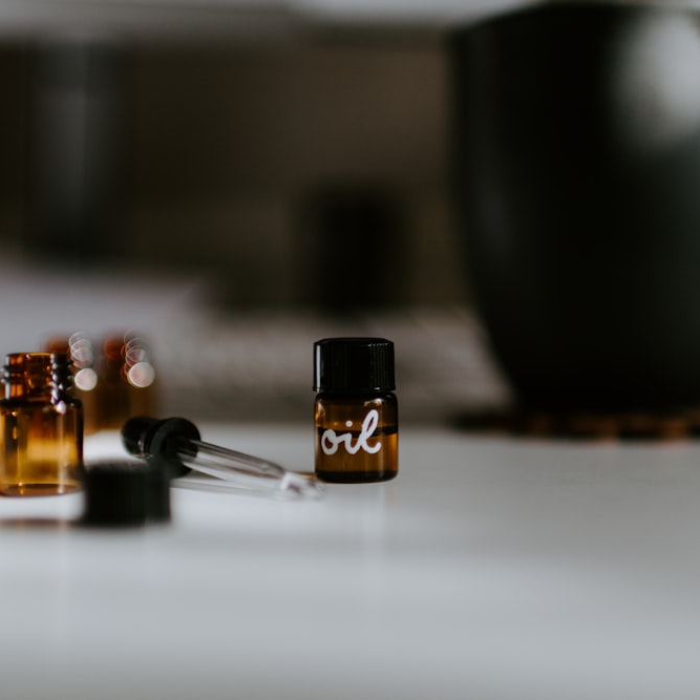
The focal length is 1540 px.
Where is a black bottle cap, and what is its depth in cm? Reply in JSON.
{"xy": [125, 494], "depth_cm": 27.3}
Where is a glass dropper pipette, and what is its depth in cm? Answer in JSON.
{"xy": [212, 458], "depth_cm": 31.4}
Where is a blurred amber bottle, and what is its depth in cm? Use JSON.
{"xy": [37, 427], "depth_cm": 30.8}
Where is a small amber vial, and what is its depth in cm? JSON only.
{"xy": [356, 410], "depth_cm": 31.6}
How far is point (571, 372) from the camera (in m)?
0.38
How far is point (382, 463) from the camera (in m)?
0.32
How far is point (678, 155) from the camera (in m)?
0.37
